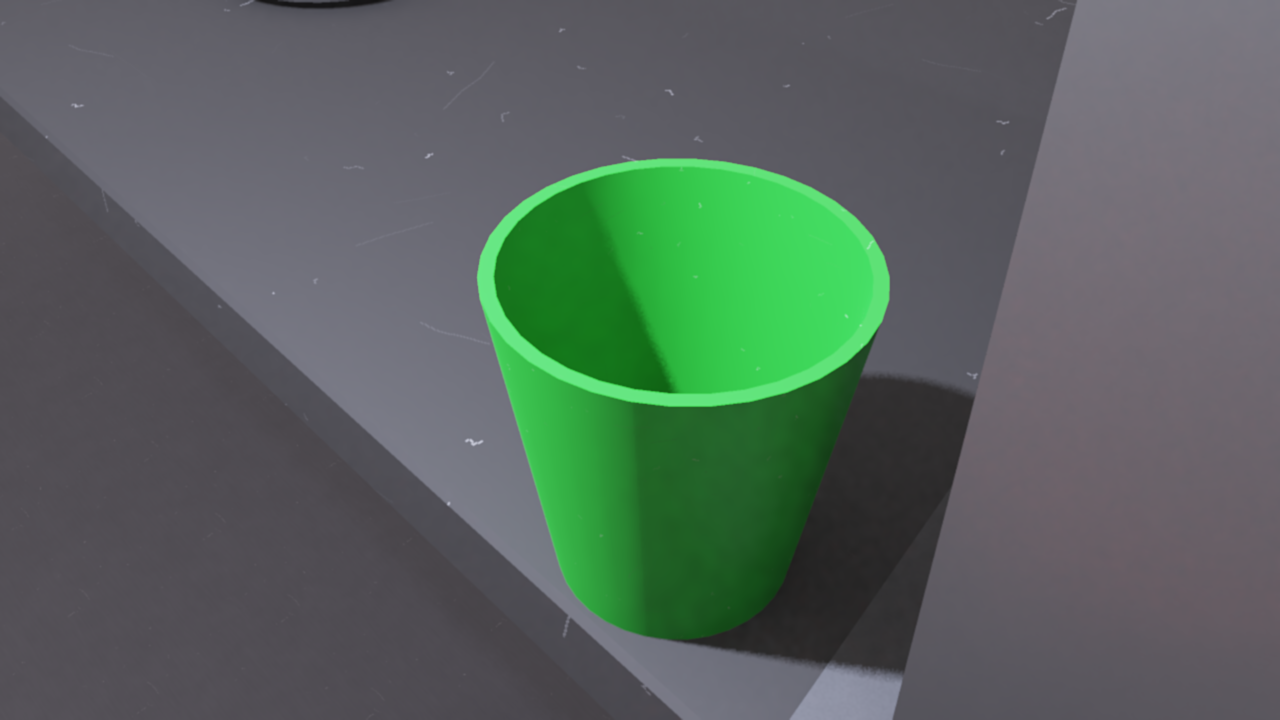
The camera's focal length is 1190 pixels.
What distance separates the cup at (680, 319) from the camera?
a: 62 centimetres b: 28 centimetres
b: 28 centimetres
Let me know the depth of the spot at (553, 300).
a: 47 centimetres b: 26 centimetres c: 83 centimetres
b: 26 centimetres
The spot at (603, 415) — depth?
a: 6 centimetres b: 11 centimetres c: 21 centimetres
c: 21 centimetres
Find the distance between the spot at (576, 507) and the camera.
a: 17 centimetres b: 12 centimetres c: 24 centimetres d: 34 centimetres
c: 24 centimetres
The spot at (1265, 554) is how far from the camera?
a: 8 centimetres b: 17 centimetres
b: 17 centimetres
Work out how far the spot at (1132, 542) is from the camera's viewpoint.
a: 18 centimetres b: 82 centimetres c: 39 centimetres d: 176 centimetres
a: 18 centimetres
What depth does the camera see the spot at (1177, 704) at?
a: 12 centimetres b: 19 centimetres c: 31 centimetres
b: 19 centimetres
